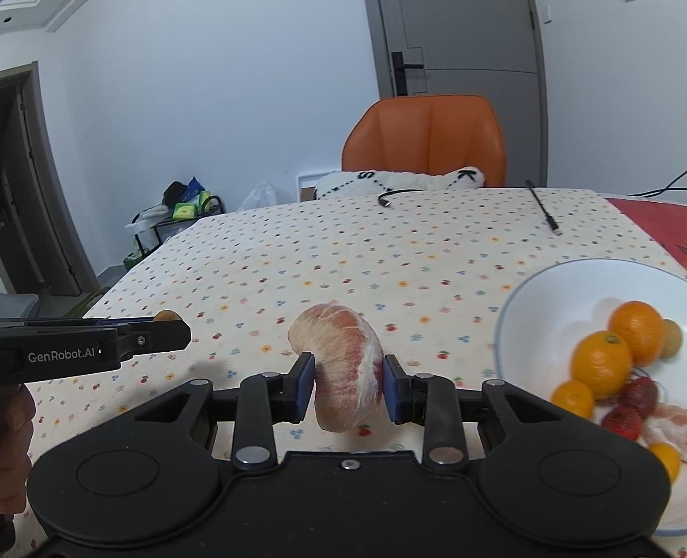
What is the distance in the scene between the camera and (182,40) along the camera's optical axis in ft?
4.511

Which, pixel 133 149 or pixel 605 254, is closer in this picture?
pixel 605 254

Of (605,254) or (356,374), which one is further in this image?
(605,254)

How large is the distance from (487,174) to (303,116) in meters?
1.188

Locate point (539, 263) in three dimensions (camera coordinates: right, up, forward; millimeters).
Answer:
(186, 15, 275)

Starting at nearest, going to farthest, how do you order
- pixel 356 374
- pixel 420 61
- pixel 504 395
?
pixel 504 395
pixel 356 374
pixel 420 61

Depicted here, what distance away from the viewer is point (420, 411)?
0.302 feet

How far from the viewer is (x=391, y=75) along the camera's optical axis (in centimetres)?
140.1

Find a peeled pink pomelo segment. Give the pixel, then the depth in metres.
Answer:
[343, 366], 0.132 metres

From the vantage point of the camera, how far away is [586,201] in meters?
0.396

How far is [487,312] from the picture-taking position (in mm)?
232

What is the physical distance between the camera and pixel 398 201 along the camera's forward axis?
1.575 ft

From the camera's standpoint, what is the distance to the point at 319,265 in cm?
33.9

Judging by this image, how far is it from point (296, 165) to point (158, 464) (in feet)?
5.966

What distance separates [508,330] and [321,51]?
1719 mm

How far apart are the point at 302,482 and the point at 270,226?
447 mm

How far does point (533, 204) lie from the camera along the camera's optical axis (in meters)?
0.407

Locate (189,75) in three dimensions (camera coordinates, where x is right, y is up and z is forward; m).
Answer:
(-0.899, 1.183, 1.498)

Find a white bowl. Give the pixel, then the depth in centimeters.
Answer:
[557,282], 19.2 centimeters
